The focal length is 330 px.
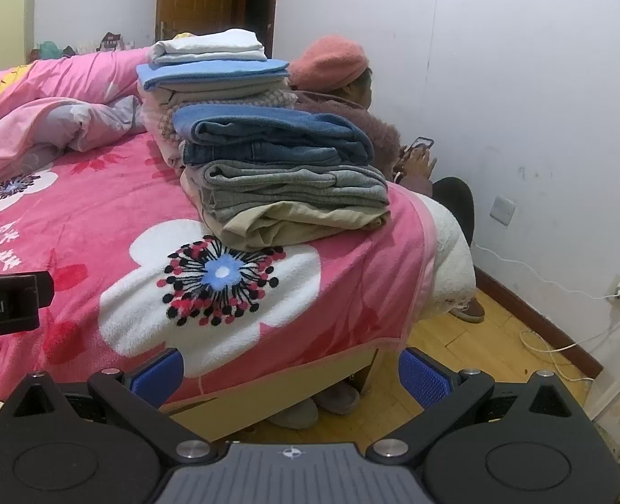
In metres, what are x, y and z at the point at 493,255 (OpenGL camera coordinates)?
(0.676, -0.007, -1.118)

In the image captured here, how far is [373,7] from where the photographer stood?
118.5cm

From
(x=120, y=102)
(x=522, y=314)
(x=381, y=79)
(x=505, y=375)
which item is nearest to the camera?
(x=120, y=102)

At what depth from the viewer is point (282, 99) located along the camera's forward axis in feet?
1.74

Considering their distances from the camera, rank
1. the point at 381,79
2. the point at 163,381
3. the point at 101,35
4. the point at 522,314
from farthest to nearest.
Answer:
1. the point at 101,35
2. the point at 381,79
3. the point at 522,314
4. the point at 163,381

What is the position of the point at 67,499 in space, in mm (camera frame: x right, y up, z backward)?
(-38, -39, -32)

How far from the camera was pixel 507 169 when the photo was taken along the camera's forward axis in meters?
0.99

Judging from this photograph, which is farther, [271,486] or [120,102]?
[120,102]

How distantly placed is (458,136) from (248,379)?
1.12 meters

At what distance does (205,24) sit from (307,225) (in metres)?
2.40

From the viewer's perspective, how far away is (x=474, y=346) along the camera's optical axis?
0.94m

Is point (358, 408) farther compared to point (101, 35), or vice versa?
point (101, 35)

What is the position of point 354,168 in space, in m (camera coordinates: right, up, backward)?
(0.054, 0.100, -0.398)

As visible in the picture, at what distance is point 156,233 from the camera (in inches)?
14.48

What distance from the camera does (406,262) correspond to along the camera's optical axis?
452mm

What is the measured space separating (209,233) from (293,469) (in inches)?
13.76

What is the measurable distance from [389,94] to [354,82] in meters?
0.63

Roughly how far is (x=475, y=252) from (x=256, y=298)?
1082 millimetres

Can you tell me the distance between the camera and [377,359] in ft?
2.34

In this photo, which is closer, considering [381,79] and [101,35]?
[381,79]

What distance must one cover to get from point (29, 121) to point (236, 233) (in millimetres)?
598

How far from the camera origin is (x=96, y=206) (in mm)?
416

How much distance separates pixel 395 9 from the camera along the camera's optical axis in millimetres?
1108
